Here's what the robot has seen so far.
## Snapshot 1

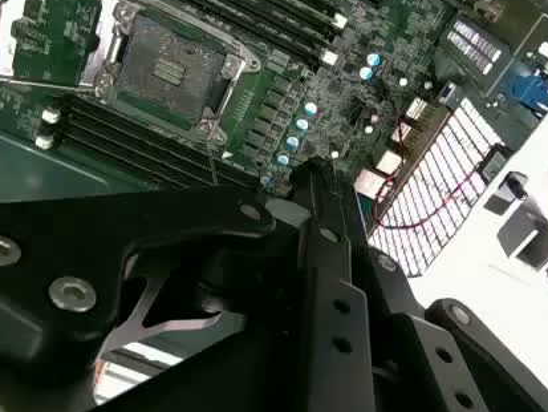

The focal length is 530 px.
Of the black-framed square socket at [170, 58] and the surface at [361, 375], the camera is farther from the black-framed square socket at [170, 58].
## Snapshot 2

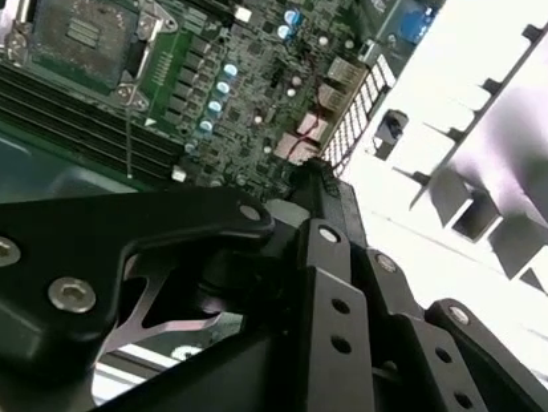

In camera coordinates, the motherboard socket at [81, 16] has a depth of 33 cm.
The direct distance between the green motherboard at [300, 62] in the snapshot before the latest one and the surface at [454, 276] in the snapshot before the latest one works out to 17 cm.
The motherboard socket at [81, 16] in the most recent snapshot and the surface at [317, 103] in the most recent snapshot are 15 cm apart.
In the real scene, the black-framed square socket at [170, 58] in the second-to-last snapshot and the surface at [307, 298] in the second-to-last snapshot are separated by 28 cm, point to point.
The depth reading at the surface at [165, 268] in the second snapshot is 10 cm.
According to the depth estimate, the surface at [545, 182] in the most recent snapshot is 37 cm from the camera.
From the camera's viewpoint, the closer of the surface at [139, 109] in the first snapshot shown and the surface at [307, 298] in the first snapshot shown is the surface at [307, 298] in the first snapshot shown.
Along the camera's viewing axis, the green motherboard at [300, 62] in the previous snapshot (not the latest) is 34 cm out.
